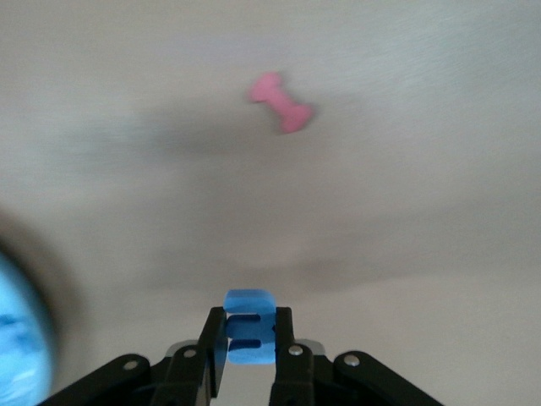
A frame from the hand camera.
- The surface at (280, 320) is it farther from camera than the surface at (238, 76)?
1. Yes
2. No
- 2.
- distance camera the surface at (378, 223)
1. 347 millimeters
2. 188 millimeters
- 2.
- From the surface at (238, 76), how far is the surface at (335, 85)?
1. 50 millimeters
2. 107 millimeters
3. 158 millimeters
4. 73 millimeters
- 1.
- Next: depth of the surface at (87, 231) minus depth of the blue letter at (250, 338).
1. 168 millimeters
2. 51 millimeters
3. 113 millimeters
4. 76 millimeters
- 2.
- I'm wondering how far the surface at (87, 231) is from the blue letter at (250, 338).
1. 125 millimeters
2. 177 millimeters
3. 88 millimeters
4. 250 millimeters
- 1.
- What's the distance to the surface at (335, 85) from the camera position?
1. 68 millimeters
2. 263 millimeters
3. 106 millimeters
4. 167 millimeters
- 4.
